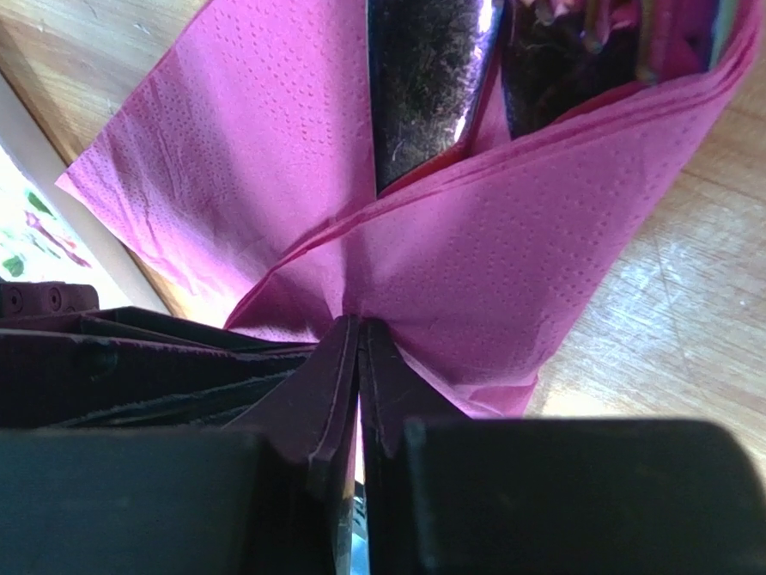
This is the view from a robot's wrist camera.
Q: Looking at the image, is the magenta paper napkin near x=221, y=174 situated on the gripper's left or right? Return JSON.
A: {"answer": "left"}
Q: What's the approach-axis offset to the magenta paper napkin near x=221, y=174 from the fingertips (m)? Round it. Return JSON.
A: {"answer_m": 0.03}
